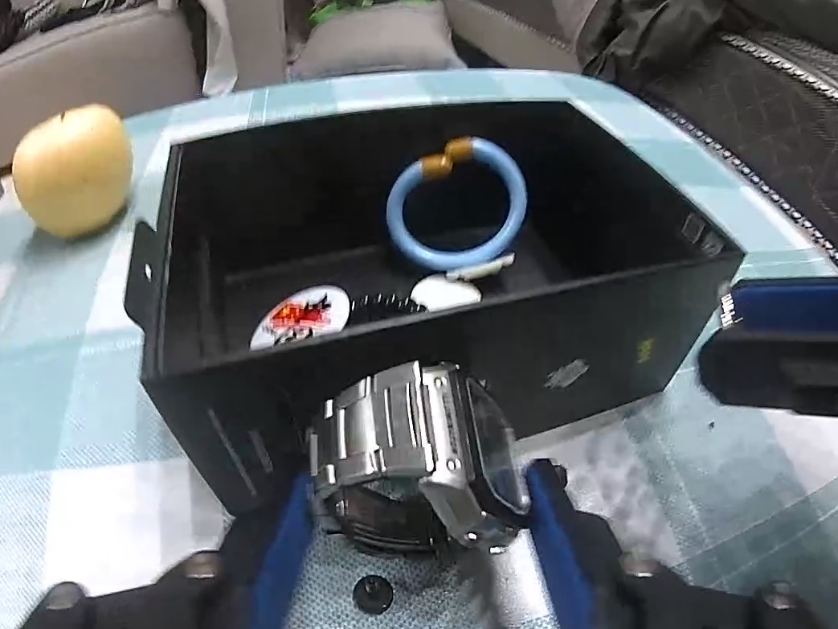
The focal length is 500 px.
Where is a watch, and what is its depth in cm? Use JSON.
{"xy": [420, 430], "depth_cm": 9.0}
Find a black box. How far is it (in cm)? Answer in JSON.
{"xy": [608, 296], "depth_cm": 12.2}
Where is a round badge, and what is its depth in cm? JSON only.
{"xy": [318, 310], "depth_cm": 18.1}
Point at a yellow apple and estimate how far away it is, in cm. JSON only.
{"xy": [72, 165], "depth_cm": 19.7}
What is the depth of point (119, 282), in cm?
21.4
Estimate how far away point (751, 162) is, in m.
0.56
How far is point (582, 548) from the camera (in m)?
0.08
